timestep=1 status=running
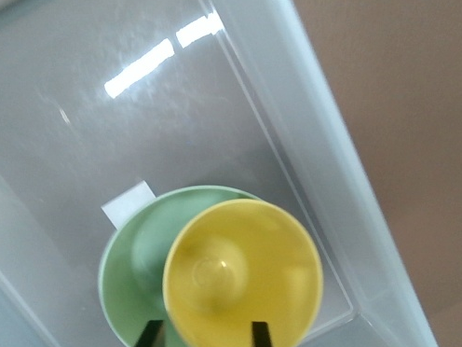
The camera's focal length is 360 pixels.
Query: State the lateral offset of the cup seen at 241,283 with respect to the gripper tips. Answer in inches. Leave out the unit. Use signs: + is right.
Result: +0.7
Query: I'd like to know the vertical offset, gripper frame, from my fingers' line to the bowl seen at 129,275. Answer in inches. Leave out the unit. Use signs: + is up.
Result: +0.3
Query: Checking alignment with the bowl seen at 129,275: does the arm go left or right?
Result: left
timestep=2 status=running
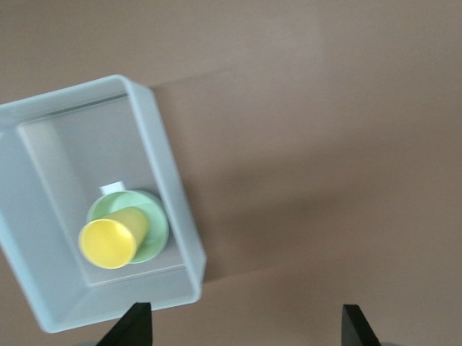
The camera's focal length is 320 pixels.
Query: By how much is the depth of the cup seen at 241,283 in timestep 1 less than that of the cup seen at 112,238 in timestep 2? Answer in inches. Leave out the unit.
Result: 8.7
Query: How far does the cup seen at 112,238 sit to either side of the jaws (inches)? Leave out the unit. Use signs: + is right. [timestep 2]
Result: -8.3
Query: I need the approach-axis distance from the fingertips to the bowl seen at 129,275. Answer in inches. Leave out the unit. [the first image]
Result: 3.1
